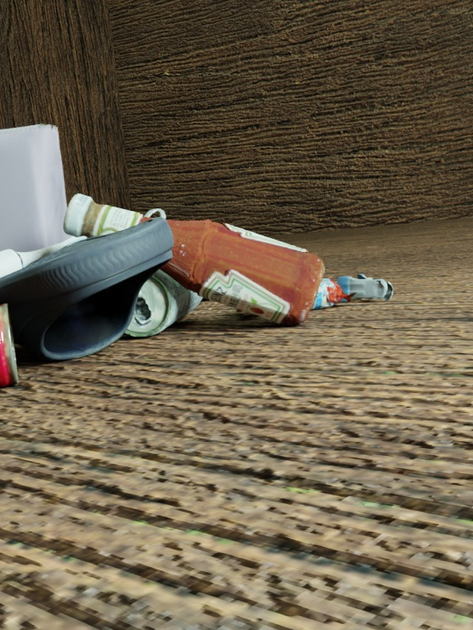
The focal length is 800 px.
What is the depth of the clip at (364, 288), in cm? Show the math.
Endpoints: (339, 286), (393, 287)
Real size ≈ 4.8 cm
Size in pixels = √((393 - 339)² + (287 - 286)²) = 54 px
Depth = focal length · real size / size in pixels = 800 · 4.8 / 54 = 71.1 cm
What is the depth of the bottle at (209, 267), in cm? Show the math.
Endpoints: (66, 211), (316, 295)
Real size ≈ 21.0 cm
Size in pixels = √((316 - 66)² + (295 - 211)²) = 264 px
Depth = focal length · real size / size in pixels = 800 · 21.0 / 264 = 63.6 cm
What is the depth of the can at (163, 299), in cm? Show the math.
Endpoints: (170, 276), (130, 337)
Real size ≈ 6.6 cm
Size in pixels = √((170 - 130)² + (337 - 276)²) = 73 px
Depth = focal length · real size / size in pixels = 800 · 6.6 / 73 = 72.3 cm
